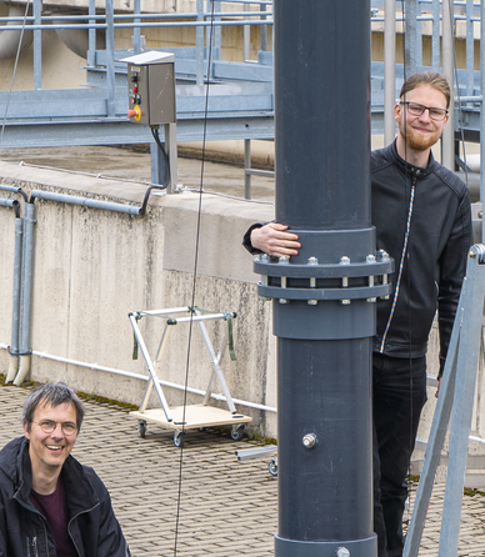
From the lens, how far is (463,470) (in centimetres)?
592

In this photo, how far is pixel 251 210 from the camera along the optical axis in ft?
48.2

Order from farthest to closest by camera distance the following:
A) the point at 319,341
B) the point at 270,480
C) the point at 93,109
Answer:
the point at 93,109
the point at 270,480
the point at 319,341

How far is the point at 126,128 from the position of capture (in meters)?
19.3

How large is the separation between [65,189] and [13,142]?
2319 mm

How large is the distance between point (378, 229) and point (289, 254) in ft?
7.67

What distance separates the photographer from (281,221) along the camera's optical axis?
614cm

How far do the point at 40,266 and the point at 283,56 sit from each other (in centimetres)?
1097

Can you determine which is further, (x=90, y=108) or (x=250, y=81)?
(x=250, y=81)

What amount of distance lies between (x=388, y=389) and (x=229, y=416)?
604 centimetres

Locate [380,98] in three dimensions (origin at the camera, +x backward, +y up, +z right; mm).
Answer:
(-21231, 1519, 1162)

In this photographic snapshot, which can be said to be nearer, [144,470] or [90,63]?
[144,470]

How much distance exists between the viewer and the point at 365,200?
6.09 meters

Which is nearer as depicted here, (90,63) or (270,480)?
(270,480)

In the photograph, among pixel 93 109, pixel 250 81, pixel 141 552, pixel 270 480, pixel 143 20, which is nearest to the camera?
pixel 141 552

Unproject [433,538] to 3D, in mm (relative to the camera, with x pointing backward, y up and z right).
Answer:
(-11706, -1212, 887)

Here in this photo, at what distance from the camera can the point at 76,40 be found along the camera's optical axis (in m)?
33.0

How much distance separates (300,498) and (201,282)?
903cm

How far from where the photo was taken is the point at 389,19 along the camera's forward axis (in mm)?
11515

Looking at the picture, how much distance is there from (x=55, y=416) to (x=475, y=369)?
172 centimetres

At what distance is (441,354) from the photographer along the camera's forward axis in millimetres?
8704

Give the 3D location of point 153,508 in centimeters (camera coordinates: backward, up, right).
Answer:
(-1259, -115, -45)

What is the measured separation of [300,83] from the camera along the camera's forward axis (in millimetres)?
5921
